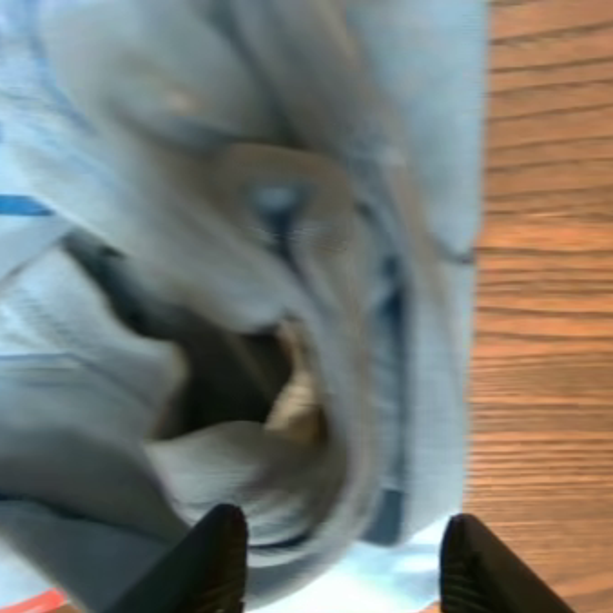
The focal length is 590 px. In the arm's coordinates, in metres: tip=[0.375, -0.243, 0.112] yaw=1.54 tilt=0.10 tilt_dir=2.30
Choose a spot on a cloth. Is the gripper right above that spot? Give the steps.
Cloth: at (162, 178)
Where the gripper would land: (325, 344)
Offset right in the picture ≈ -0.043 m
Offset up in the picture ≈ 0.044 m
Picture right, in the arm's axes = (cos(yaw), sin(yaw)) = (cos(1.54), sin(1.54)) = (0.031, 1.000)
Picture up, in the arm's axes = (-sin(yaw), cos(yaw)) = (-1.000, 0.031)
Move = offset right · picture right + offset up · picture up = -0.043 · (0.031, 1.000) + 0.044 · (-1.000, 0.031) = (-0.045, -0.042) m
New position = tip + move = (0.375, -0.243) + (-0.045, -0.042) = (0.330, -0.285) m
Length of the move = √((-0.045)² + (-0.042)²) = 0.062 m
Lined up (within 0.02 m)? 0.062 ≥ 0.02, so no
